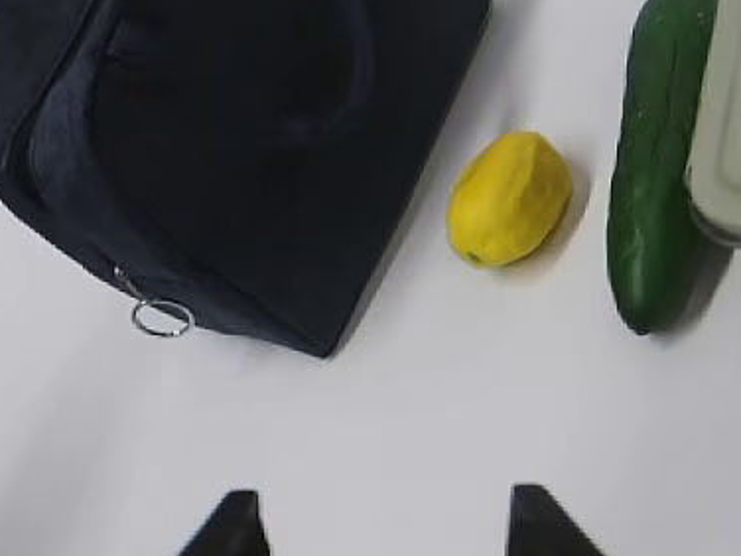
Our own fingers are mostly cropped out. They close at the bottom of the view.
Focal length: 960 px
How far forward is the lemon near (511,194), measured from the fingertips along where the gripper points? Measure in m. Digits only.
0.310
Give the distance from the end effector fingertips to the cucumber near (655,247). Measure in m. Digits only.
0.283
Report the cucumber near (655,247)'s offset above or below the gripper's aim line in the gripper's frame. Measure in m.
0.046 down
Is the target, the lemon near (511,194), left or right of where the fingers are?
right
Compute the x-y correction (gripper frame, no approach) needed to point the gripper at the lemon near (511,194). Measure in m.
0.064 right, then 0.039 down
